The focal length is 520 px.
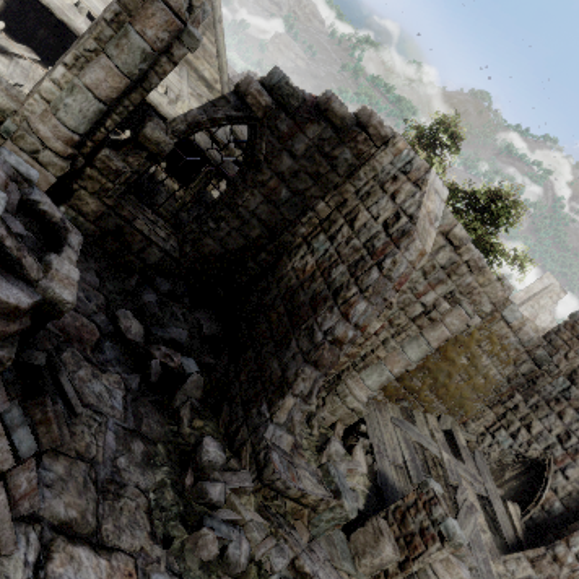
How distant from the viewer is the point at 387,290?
949cm

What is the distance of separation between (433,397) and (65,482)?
12.4 metres

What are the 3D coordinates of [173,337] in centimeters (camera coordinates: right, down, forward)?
(-220, 89, 960)

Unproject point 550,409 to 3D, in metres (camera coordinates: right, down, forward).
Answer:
(7.71, 3.54, 16.40)

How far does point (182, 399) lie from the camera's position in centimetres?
892

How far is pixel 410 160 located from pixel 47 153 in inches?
267

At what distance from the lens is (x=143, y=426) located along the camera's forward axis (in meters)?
7.89

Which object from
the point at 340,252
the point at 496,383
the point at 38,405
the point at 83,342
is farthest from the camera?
the point at 496,383

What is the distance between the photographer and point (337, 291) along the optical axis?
9.56m

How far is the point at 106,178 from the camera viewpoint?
9673mm

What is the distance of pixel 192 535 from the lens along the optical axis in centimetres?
690

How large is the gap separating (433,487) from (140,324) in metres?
6.86

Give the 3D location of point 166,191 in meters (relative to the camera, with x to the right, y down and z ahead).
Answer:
(-4.27, -3.41, 17.53)

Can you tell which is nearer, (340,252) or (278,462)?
(278,462)

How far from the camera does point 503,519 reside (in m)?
14.9

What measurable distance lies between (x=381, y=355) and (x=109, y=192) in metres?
8.19

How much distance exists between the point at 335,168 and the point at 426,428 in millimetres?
8909

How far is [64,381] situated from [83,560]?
2.21m

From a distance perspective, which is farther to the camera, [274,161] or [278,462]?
[274,161]

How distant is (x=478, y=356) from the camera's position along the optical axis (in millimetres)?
15592

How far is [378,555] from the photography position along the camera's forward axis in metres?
10.4

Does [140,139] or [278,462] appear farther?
[140,139]

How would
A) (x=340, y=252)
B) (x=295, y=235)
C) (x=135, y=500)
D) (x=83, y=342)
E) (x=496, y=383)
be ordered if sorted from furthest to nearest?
(x=496, y=383), (x=295, y=235), (x=340, y=252), (x=83, y=342), (x=135, y=500)
